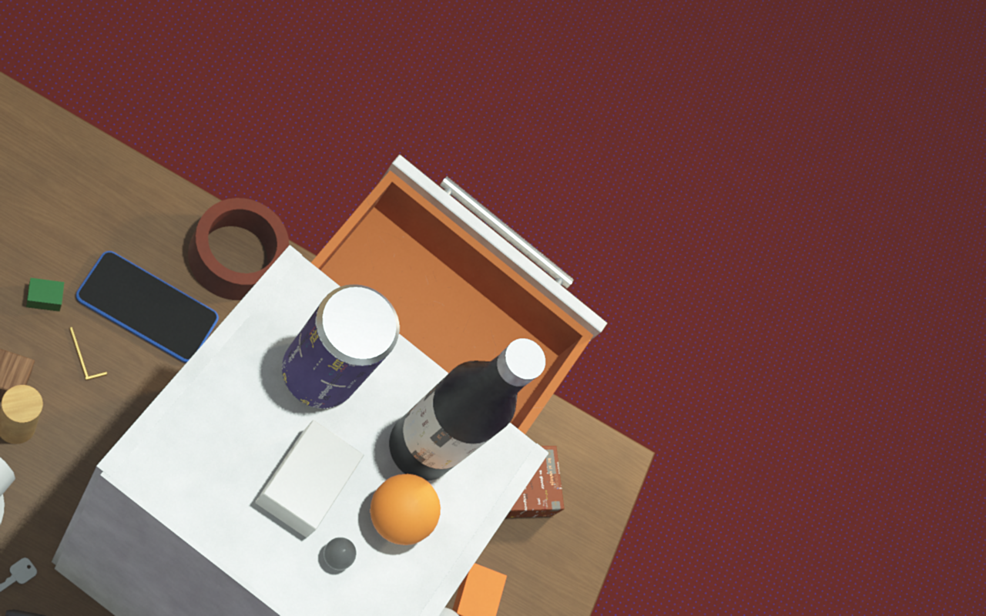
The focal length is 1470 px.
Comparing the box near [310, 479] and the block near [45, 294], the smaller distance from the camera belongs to the box.
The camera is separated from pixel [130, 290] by 1.58 meters.
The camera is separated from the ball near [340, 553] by 1.15 meters.
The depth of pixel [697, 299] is 2.94 meters.
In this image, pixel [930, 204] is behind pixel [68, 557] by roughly 1.86 meters.
